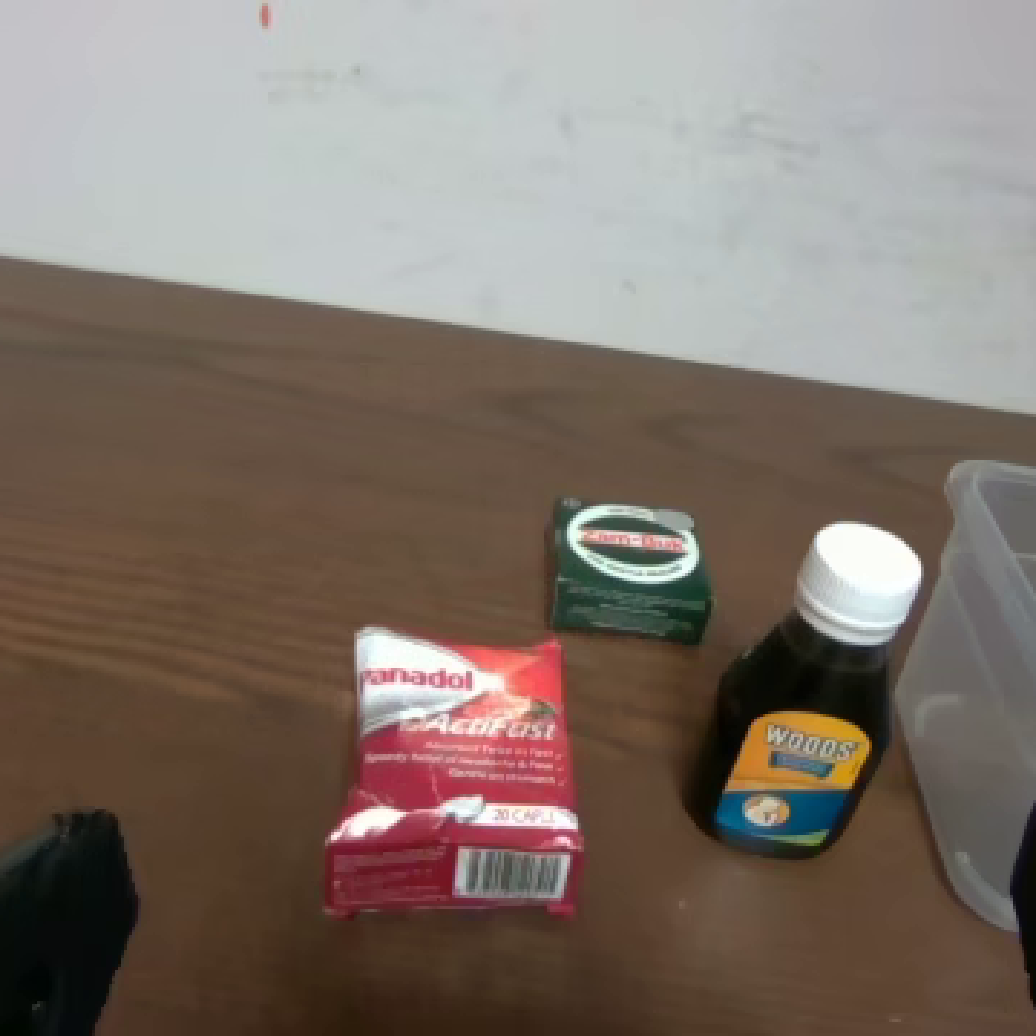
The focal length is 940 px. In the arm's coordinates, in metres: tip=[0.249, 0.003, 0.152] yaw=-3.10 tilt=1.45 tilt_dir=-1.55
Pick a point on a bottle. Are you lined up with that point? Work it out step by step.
Bottle: at (795, 743)
Where the gripper would land if lowered vertically: below the picture
Offset right in the picture: about 0.087 m
Offset up in the picture: about 0.127 m
Picture right, in the arm's axes = (cos(yaw), sin(yaw)) = (cos(-3.10), sin(-3.10)) = (-0.999, -0.042)
Picture up, in the arm's axes = (-sin(yaw), cos(yaw)) = (0.042, -0.999)
Move = offset right * picture right + offset up * picture up = 0.087 * (-0.999, -0.042) + 0.127 * (0.042, -0.999) = (-0.082, -0.131) m
New position = tip + move = (0.249, 0.003) + (-0.082, -0.131) = (0.167, -0.128) m
Length of the move = sqrt((-0.082)^2 + (-0.131)^2) = 0.155 m
Lined up (within 0.02 m)? 0.155 >= 0.02, so no
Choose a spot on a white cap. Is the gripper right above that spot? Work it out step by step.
White cap: at (861, 574)
Where the gripper would land if lowered vertically: below the picture
Offset right in the picture: about 0.089 m
Offset up in the picture: about 0.131 m
Picture right, in the arm's axes = (cos(yaw), sin(yaw)) = (cos(-3.10), sin(-3.10)) = (-0.999, -0.042)
Picture up, in the arm's axes = (-sin(yaw), cos(yaw)) = (0.042, -0.999)
Move = offset right * picture right + offset up * picture up = 0.089 * (-0.999, -0.042) + 0.131 * (0.042, -0.999) = (-0.083, -0.135) m
New position = tip + move = (0.249, 0.003) + (-0.083, -0.135) = (0.166, -0.132) m
Length of the move = sqrt((-0.083)^2 + (-0.135)^2) = 0.158 m
Lined up (within 0.02 m)? 0.158 >= 0.02, so no
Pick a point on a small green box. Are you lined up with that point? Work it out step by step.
Small green box: at (631, 579)
Where the gripper would land if lowered vertically: below the picture
Offset right in the picture: about 0.053 m
Offset up in the picture: about 0.234 m
Picture right, in the arm's axes = (cos(yaw), sin(yaw)) = (cos(-3.10), sin(-3.10)) = (-0.999, -0.042)
Picture up, in the arm's axes = (-sin(yaw), cos(yaw)) = (0.042, -0.999)
Move = offset right * picture right + offset up * picture up = 0.053 * (-0.999, -0.042) + 0.234 * (0.042, -0.999) = (-0.043, -0.236) m
New position = tip + move = (0.249, 0.003) + (-0.043, -0.236) = (0.206, -0.233) m
Length of the move = sqrt((-0.043)^2 + (-0.236)^2) = 0.240 m
Lined up (within 0.02 m)? 0.240 >= 0.02, so no
